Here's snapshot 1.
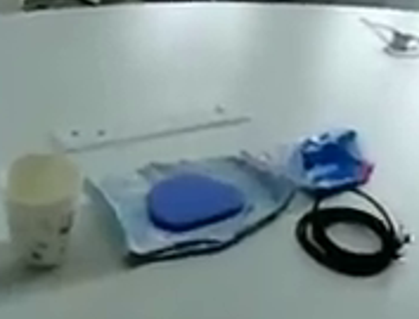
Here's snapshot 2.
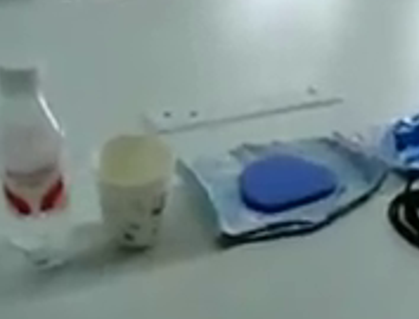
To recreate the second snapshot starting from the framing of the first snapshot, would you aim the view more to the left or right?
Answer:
left
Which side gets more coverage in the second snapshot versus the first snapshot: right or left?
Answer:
left
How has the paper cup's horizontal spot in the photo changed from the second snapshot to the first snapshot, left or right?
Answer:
left
